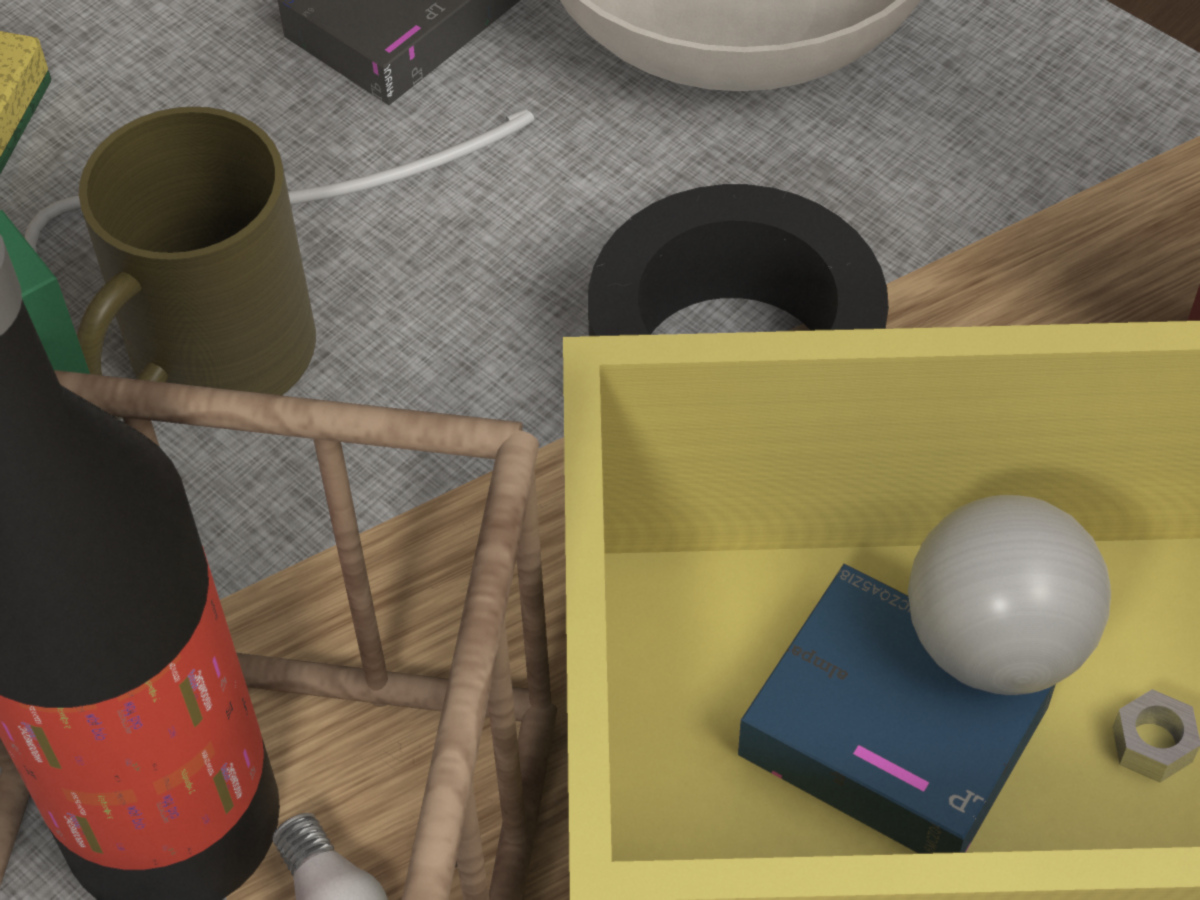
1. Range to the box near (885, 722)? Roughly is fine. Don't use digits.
seventy-three centimetres
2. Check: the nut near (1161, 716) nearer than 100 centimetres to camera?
yes
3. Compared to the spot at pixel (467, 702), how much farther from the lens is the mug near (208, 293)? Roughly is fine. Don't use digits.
twenty-one centimetres
